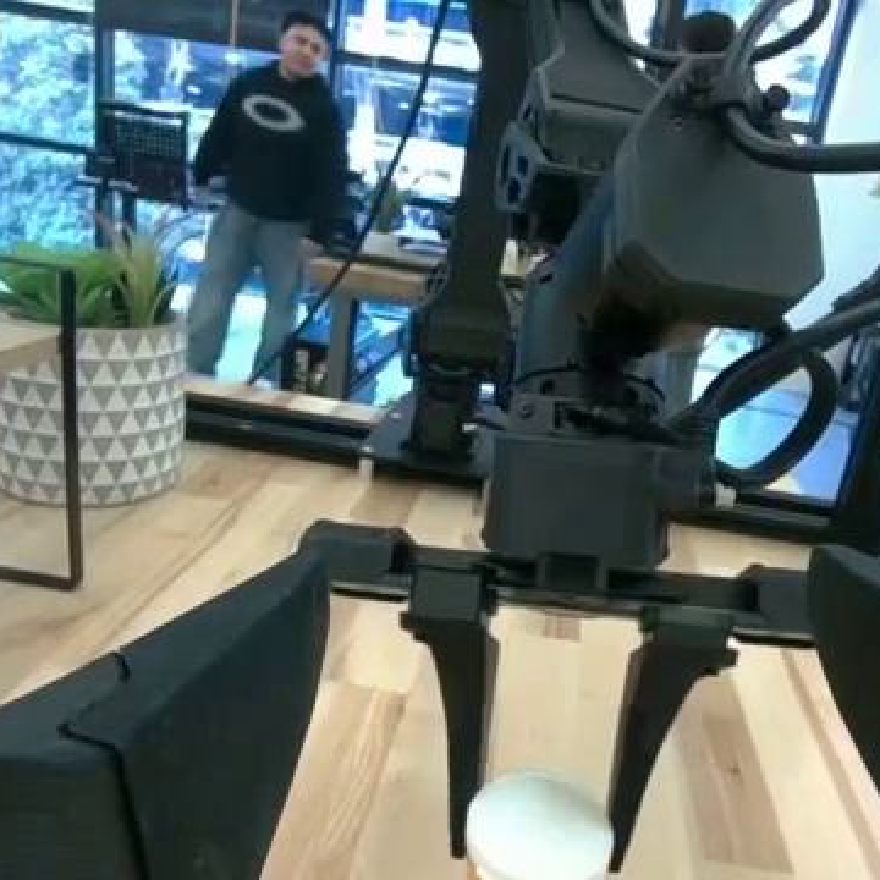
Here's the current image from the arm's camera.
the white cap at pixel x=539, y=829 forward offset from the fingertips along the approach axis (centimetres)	8.8
